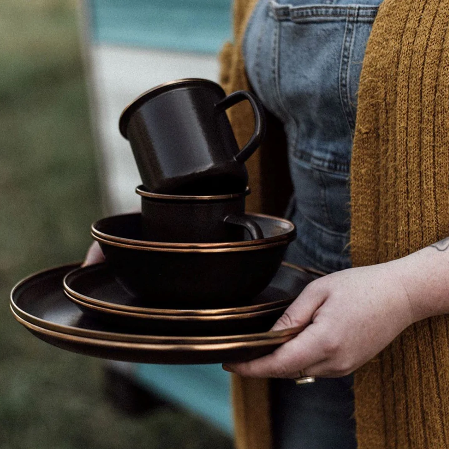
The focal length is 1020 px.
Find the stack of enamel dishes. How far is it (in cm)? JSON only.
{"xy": [176, 248], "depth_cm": 77.0}
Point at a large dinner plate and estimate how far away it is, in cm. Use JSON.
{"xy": [71, 321], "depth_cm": 81.6}
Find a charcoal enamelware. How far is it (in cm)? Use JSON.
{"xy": [191, 266], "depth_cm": 77.7}
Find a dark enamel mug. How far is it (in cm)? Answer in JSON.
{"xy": [189, 138], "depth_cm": 80.5}
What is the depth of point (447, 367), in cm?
82.9
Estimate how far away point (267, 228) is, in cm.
88.7
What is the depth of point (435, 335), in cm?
82.7
